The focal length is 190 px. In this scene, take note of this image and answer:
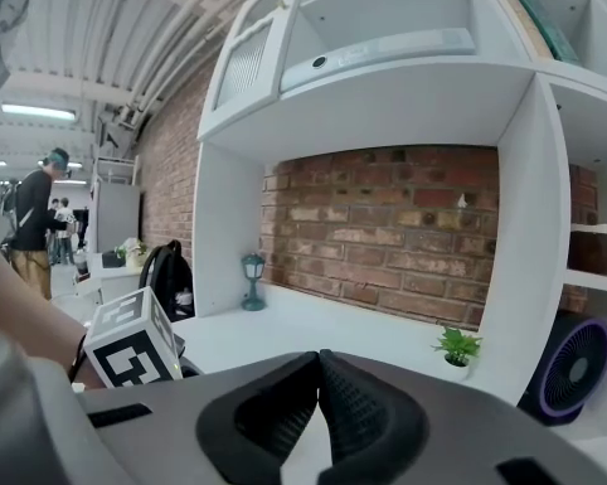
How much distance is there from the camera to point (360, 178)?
22.40 inches

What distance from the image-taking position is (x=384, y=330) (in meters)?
0.439

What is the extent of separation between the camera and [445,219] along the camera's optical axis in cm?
43.4

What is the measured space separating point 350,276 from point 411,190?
12.49 inches

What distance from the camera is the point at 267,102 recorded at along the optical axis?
13.17 inches

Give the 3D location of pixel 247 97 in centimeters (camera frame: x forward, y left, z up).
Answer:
(35.3, 12.3, 31.2)

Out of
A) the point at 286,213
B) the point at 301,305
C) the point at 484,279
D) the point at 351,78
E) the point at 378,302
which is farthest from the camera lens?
the point at 286,213

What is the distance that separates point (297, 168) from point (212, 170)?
31.1 cm

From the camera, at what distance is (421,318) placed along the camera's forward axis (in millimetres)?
462

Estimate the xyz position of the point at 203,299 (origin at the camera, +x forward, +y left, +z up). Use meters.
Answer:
(0.550, 0.316, -0.174)

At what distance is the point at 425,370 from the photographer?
1.050 ft

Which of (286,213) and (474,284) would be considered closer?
(474,284)

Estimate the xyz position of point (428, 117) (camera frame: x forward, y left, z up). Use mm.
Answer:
(295, -241, 250)

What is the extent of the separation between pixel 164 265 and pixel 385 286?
38.29 inches

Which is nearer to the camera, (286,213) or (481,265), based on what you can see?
(481,265)

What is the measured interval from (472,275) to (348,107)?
0.503m

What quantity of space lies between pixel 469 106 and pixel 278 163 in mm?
665

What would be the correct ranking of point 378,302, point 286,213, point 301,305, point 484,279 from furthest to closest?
1. point 286,213
2. point 301,305
3. point 378,302
4. point 484,279

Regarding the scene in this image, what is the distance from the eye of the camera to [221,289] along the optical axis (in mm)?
601

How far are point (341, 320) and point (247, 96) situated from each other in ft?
2.000

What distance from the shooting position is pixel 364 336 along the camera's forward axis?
1.535 feet

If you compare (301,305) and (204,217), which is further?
(301,305)

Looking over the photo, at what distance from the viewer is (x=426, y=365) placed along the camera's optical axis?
334 mm
